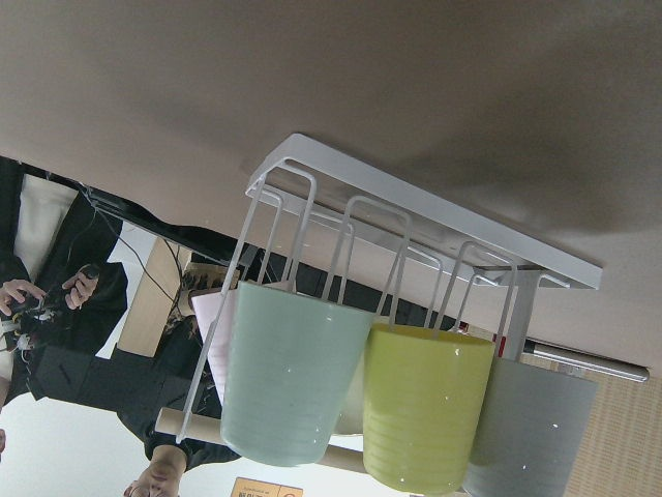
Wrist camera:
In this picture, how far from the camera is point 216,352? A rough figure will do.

322 mm.

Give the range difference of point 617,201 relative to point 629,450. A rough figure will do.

-1096 mm.

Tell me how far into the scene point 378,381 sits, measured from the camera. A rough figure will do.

261 mm.

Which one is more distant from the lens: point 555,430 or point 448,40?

Point 555,430.

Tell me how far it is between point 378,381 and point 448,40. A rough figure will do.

177 mm.

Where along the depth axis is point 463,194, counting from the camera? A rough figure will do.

267 mm.

